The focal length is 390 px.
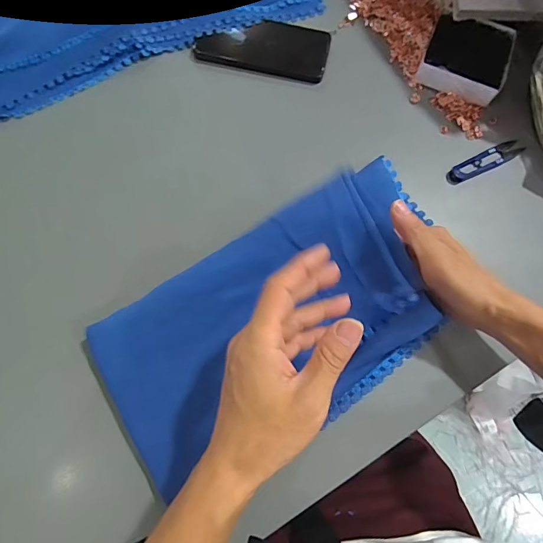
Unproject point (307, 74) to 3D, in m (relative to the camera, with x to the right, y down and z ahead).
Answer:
(0.045, -0.251, 0.493)

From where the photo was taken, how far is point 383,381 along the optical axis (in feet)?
1.236

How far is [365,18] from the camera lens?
1.701 feet

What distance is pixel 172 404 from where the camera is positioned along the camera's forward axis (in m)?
0.346

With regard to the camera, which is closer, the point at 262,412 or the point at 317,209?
the point at 262,412

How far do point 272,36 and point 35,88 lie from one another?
29.6 centimetres

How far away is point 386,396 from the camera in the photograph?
0.374 m

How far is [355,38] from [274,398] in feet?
1.572

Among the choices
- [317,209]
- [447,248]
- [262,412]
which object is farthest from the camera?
[317,209]

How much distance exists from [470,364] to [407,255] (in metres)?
0.134

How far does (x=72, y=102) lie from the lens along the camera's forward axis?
0.475 metres

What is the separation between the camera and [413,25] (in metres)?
0.509

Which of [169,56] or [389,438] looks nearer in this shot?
[389,438]

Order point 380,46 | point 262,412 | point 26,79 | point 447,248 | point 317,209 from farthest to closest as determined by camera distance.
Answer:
point 380,46 > point 26,79 > point 317,209 > point 447,248 > point 262,412

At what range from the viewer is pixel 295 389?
0.242m

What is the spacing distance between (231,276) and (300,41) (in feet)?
1.097

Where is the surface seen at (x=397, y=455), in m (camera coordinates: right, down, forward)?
(0.148, 0.217, 0.456)

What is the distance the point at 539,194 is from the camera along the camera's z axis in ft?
1.470

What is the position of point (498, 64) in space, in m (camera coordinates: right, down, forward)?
(0.278, -0.254, 0.476)

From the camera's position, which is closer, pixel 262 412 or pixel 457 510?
pixel 262 412

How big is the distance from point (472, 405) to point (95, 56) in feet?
3.578

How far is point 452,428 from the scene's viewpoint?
1.011 metres

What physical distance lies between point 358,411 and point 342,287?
11.8cm
